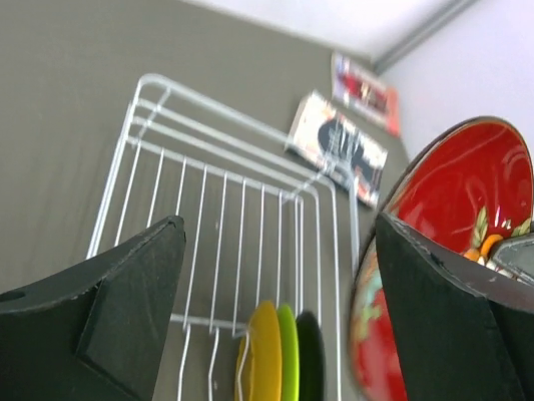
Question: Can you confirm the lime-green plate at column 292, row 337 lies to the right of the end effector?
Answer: Yes

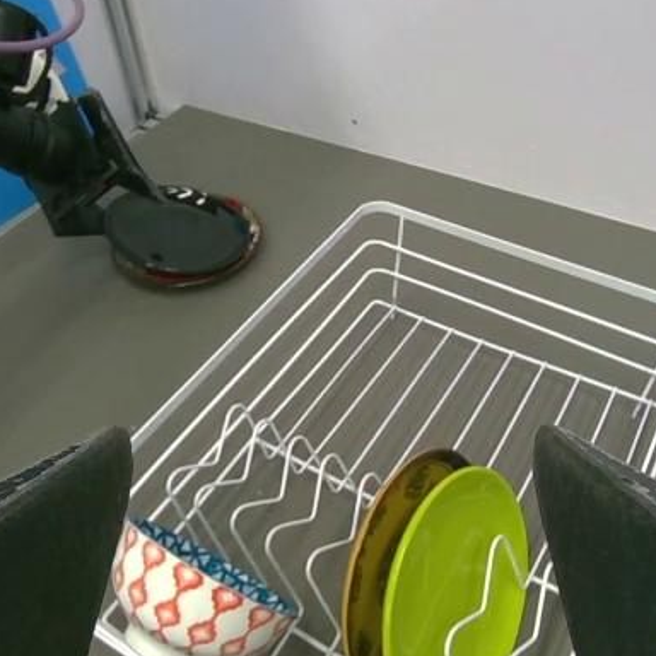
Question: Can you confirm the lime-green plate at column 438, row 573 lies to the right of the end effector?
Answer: Yes

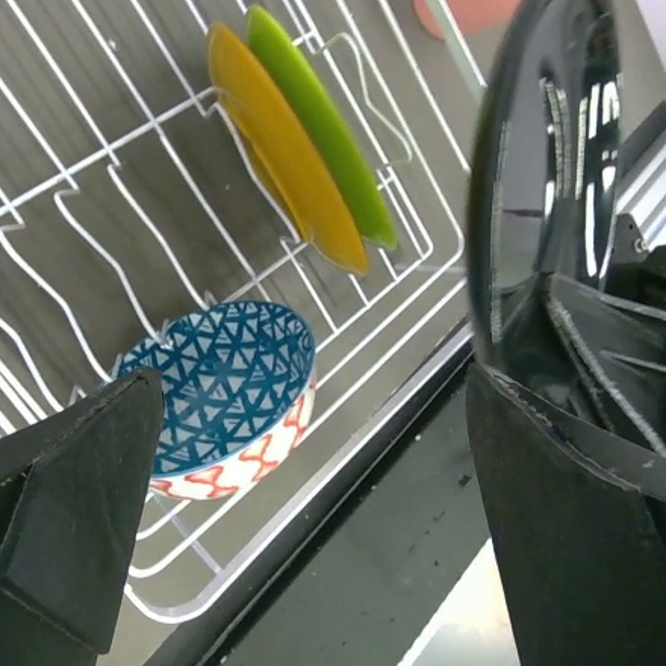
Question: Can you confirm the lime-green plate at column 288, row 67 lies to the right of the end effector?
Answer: No

